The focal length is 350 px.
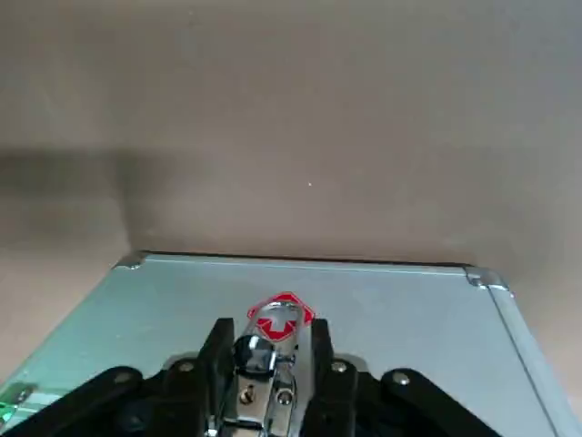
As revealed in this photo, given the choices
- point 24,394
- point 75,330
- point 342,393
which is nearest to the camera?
point 342,393

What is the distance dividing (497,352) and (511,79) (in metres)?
0.123

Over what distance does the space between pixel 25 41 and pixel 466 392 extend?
27.4 cm

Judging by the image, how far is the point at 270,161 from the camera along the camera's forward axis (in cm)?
20.1

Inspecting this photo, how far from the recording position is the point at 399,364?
0.150 metres

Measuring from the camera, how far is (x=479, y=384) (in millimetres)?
139

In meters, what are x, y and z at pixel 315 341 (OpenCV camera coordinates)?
(0.008, 0.043, 0.128)

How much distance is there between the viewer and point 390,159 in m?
0.188

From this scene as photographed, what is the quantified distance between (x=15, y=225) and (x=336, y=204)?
0.238 meters

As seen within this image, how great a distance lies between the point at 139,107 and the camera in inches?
7.79

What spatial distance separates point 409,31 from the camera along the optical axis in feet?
0.517

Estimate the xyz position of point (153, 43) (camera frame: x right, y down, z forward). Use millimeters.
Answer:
(-71, -92, 179)

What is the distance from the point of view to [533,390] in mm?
137

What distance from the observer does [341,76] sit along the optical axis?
17.2cm

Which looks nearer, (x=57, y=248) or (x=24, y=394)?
(x=24, y=394)

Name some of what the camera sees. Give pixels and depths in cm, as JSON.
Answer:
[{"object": "metal latch", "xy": [259, 365], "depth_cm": 13.1}, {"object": "red cross badge", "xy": [280, 314], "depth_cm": 16.8}]

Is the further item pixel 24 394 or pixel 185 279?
pixel 185 279

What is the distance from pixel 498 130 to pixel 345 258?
0.359 ft
